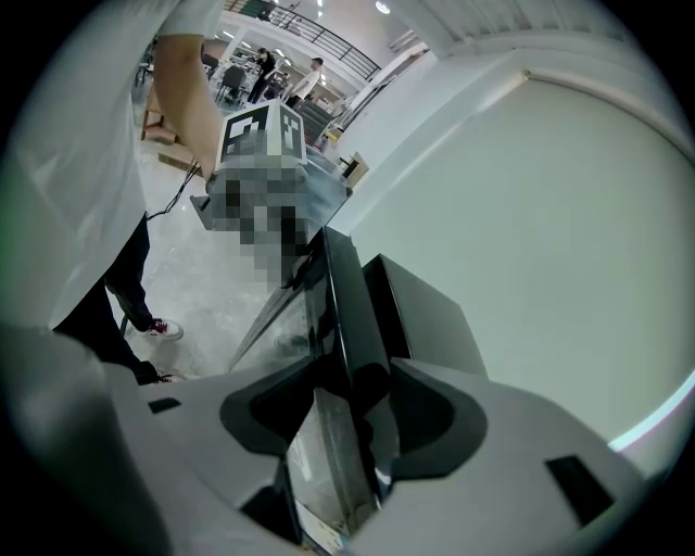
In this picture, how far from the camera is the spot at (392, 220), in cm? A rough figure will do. 108 cm.
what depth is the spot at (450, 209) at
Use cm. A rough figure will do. 75 cm.
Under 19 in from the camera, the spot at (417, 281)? Yes.
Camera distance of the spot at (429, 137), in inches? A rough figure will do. 34 in.
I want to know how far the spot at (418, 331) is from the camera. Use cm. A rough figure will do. 15 cm.
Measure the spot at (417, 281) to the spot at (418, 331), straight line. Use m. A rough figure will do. 0.08 m.
